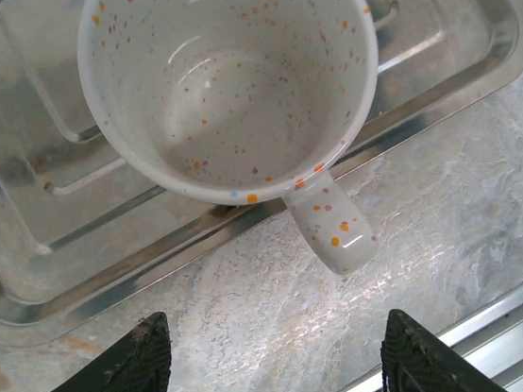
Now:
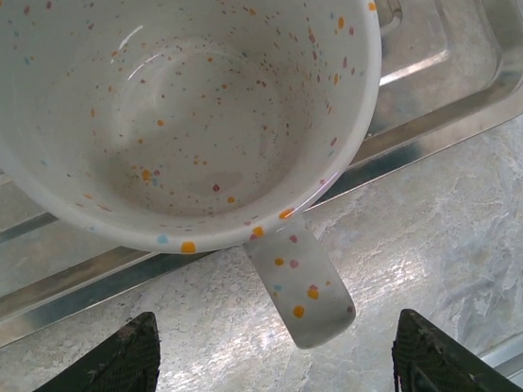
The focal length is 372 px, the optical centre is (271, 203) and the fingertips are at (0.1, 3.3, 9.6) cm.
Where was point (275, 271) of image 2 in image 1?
[314, 215]
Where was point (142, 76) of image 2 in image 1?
[185, 86]
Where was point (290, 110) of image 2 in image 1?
[310, 98]
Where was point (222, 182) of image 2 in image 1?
[259, 165]
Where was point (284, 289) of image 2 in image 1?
[322, 226]
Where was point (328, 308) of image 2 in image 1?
[357, 237]
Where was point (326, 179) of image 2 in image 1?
[345, 140]
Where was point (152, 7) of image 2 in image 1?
[192, 29]
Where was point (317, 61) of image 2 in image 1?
[329, 55]
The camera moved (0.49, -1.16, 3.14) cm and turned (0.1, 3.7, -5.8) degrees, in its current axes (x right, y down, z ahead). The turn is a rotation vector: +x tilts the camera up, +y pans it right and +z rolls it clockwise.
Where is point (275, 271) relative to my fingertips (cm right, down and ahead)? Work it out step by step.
In image 1: (314, 215)
Lens distortion: small
With the camera's turn undone = (314, 215) rotated by (-0.1, -3.7, 5.8) degrees = (288, 219)
Shift in y = 219 - 271 = -52 px
Pixels from centre = 219 - 203 = 16 px
Depth = (focal length × move down - pixels from centre × move ahead) / shift = (372 × (-1.16) - 16 × 3.14) / (-52) = (-431.52 - 50.24) / (-52) = -481.76 / (-52) = 9.3 cm
Right of the camera = (x - centre x) × depth / focal length = (275 - 271) × 9.3 / 372 = 0.1 cm
Down from the camera = (y - centre y) × depth / focal length = (271 - 203) × 9.3 / 372 = 1.7 cm
Offset = (right, down, depth) - fingertips = (0.1, 1.7, 9.3) - (0.1, 3.3, 9.6) = (0.0, -1.6, -0.3) cm
Between the fingers? maybe
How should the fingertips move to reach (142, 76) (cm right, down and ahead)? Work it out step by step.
In image 1: (185, 86)
Lens distortion: small
With the camera's turn undone = (185, 86) rotated by (-0.1, -3.7, 5.8) degrees = (172, 75)
Shift in x = 172 - 142 = 30 px
Pixels from centre = 172 - 271 = -99 px
Depth = (focal length × move right - pixels from centre × move ahead) / shift = (372 × 0.49 - (-99) × 3.14) / 30 = (182.28 - (-310.86)) / 30 = 493.14 / 30 = 16.4 cm
Right of the camera = (x - centre x) × depth / focal length = (142 - 271) × 16.4 / 372 = -5.7 cm
Down from the camera = (y - centre y) × depth / focal length = (76 - 203) × 16.4 / 372 = -5.6 cm
Offset = (right, down, depth) - fingertips = (-5.7, -5.6, 16.4) - (0.1, 3.3, 9.6) = (-5.8, -8.9, 6.8) cm
Between the fingers? no
